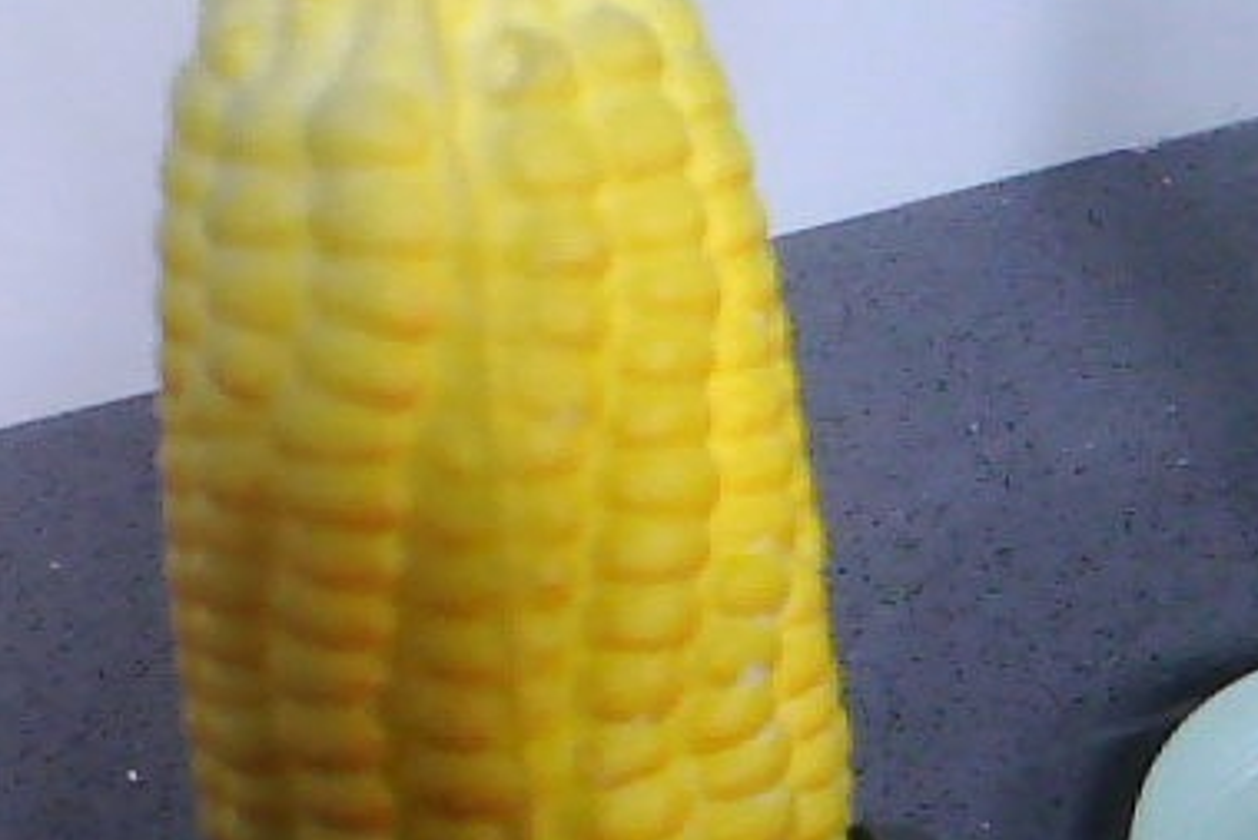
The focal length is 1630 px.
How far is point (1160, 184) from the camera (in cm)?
63.3
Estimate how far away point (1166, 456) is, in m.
0.551
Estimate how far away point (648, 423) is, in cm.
9.1
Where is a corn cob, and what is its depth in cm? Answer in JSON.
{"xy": [499, 609], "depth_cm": 9.1}
